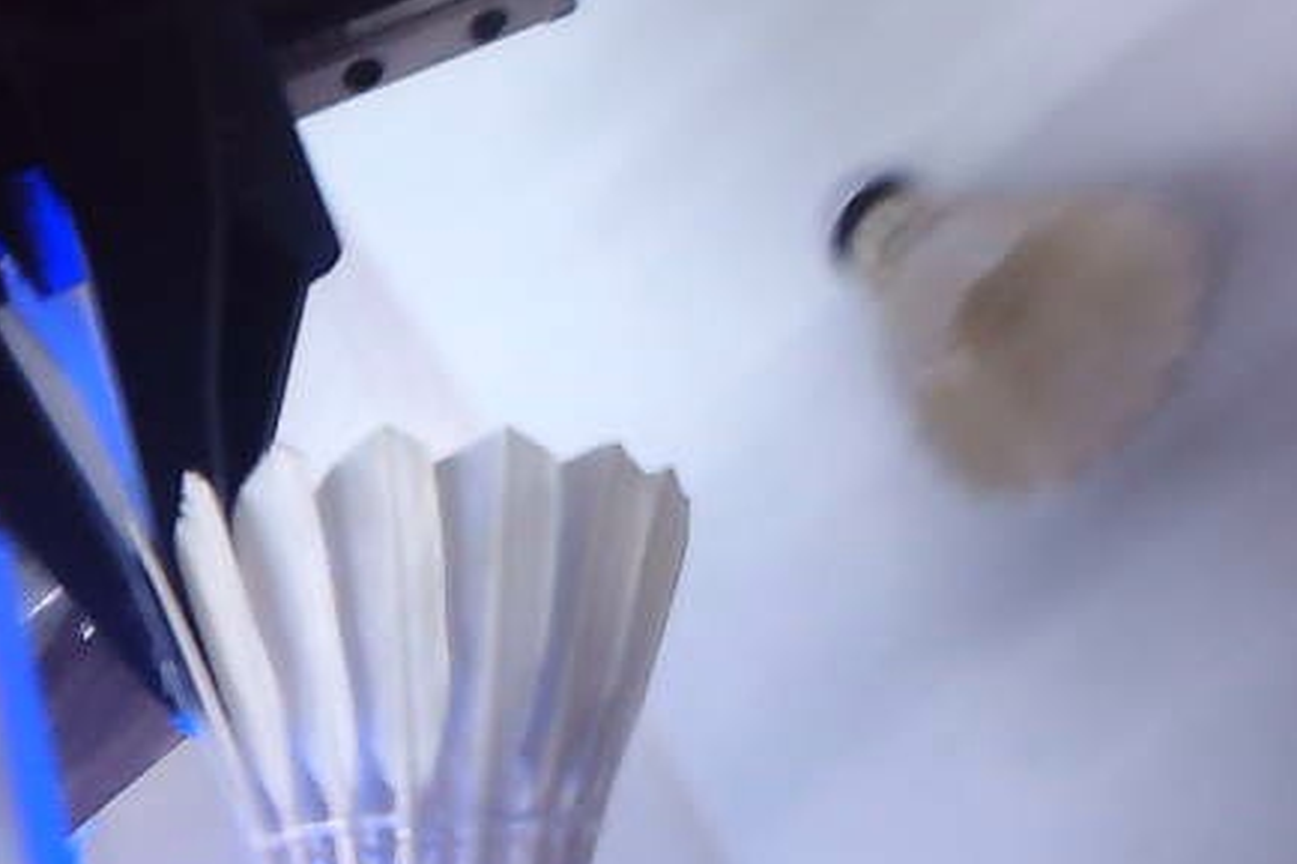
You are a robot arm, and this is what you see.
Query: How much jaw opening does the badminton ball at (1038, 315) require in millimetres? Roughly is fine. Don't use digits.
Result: Sixty-five millimetres
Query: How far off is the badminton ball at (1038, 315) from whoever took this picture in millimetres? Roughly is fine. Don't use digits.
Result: Two hundred seventy-nine millimetres
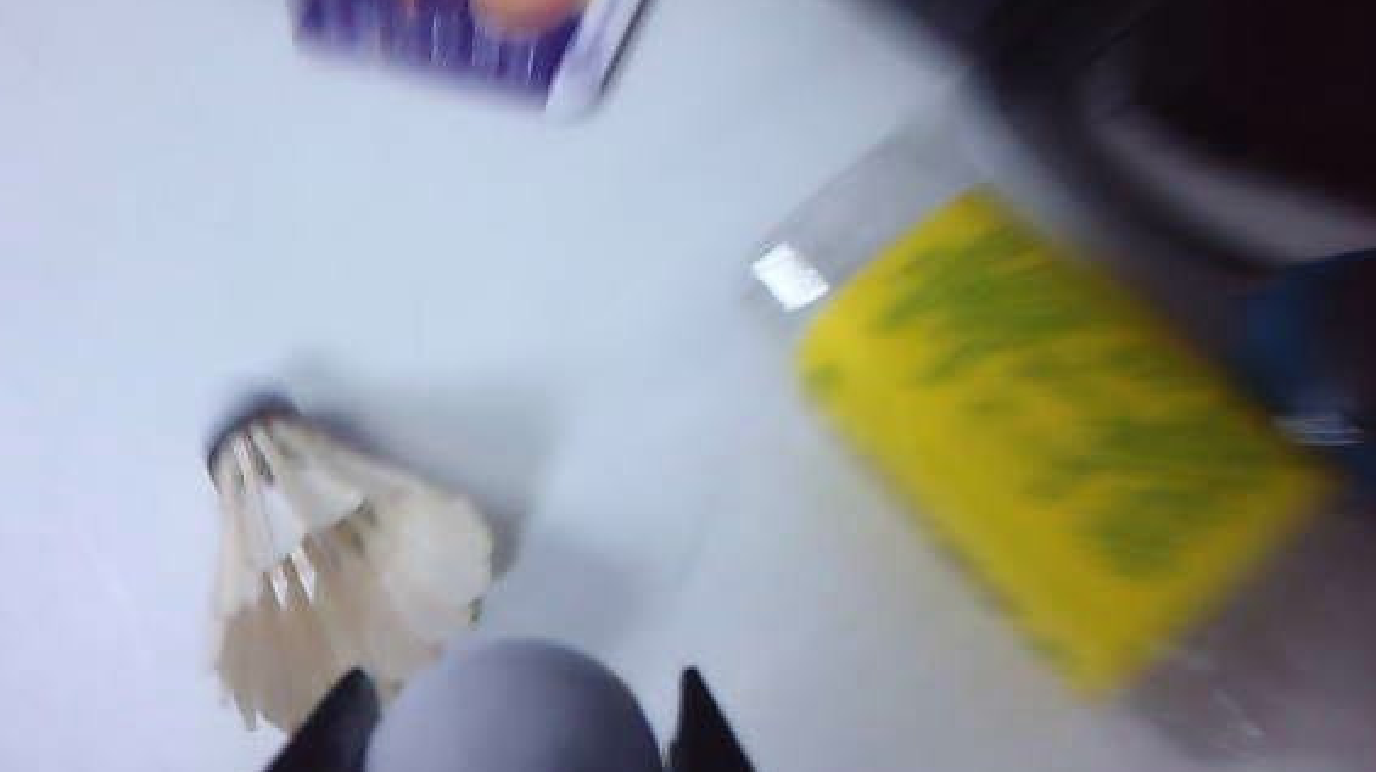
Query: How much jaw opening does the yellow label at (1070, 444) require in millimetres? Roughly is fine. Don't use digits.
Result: Fifty-seven millimetres
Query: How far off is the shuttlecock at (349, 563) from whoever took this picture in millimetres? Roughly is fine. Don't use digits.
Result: Two hundred sixty-two millimetres
